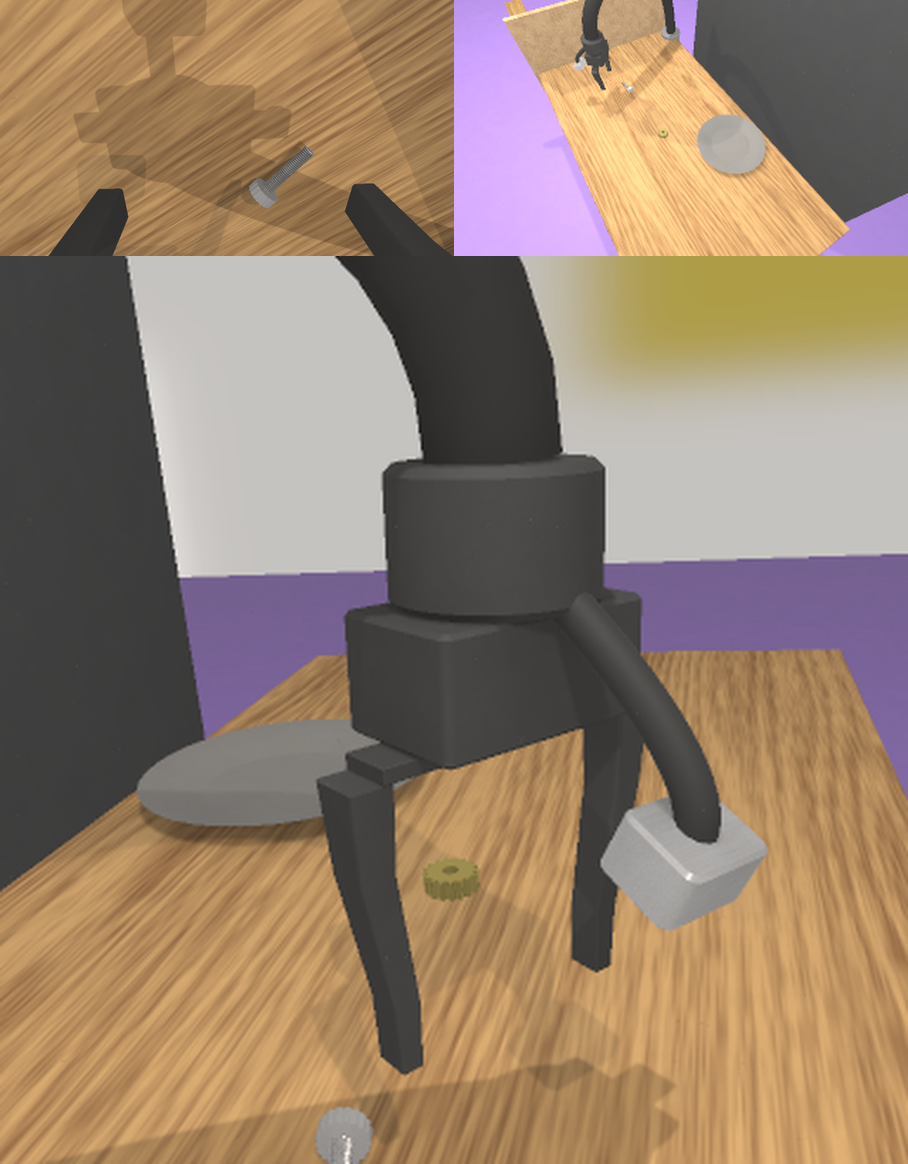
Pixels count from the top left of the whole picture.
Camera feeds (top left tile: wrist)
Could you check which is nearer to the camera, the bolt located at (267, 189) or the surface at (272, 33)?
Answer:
the surface at (272, 33)
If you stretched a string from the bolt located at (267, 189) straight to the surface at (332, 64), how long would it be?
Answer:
4.2 inches
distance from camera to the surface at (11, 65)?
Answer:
6.0 inches
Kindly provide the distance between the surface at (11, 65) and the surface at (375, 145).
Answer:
10.7 inches
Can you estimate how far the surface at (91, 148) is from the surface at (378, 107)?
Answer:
8.8 inches
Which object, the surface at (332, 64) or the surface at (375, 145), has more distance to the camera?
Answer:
the surface at (375, 145)
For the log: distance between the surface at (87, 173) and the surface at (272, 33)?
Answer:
6.8 inches
